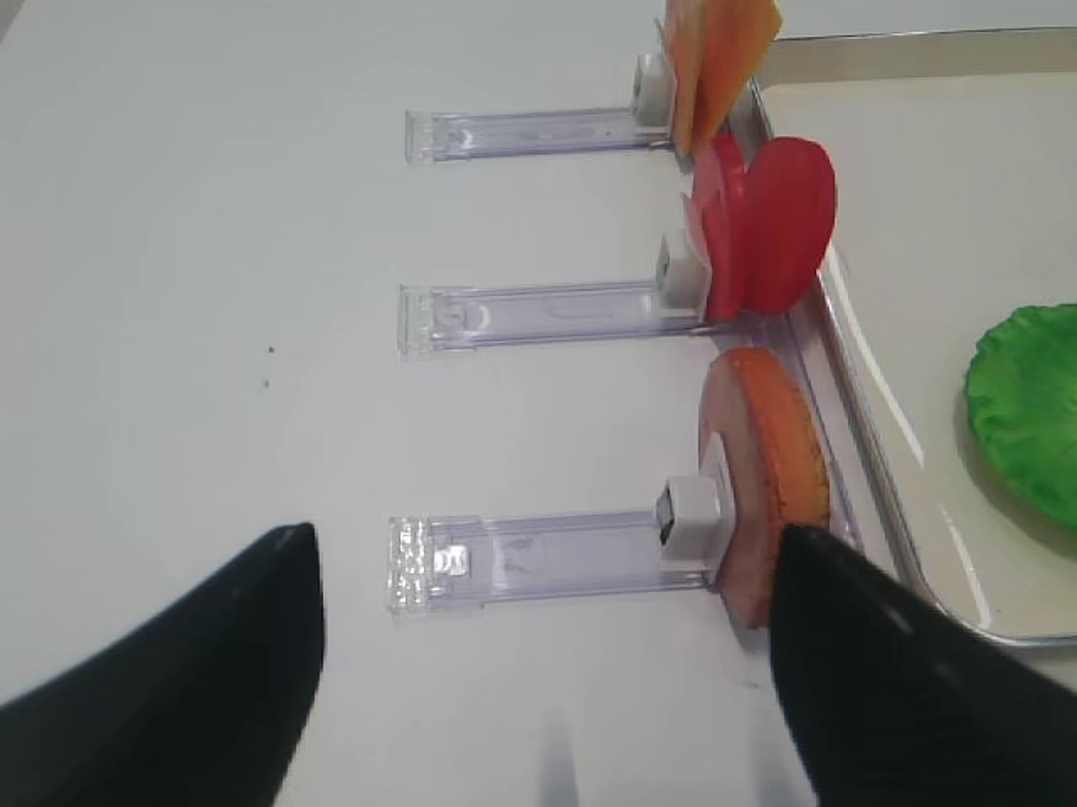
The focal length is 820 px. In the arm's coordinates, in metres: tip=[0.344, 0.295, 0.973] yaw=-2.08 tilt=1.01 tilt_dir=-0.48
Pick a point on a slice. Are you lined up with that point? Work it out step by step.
Slice: pixel (753, 404)
Going straight down, the gripper lands at: (573, 798)
Error right in the image ~ 0.062 m
Error up in the image ~ 0.096 m
Image right, in the arm's axes = (cos(yaw), sin(yaw)) = (cos(-2.08), sin(-2.08)) = (-0.487, -0.873)
Image up, in the arm's axes = (-sin(yaw), cos(yaw)) = (0.873, -0.487)
Move = error right * image right + error up * image up = 0.062 * (-0.487, -0.873) + 0.096 * (0.873, -0.487) = (0.054, -0.101) m
Target = tip + move = (0.344, 0.295) + (0.054, -0.101) = (0.398, 0.194) m
Distance to move = sqrt(0.054**2 + (-0.101)**2) = 0.115 m
Lined up (within 0.02 m)? 0.115 >= 0.02, so no
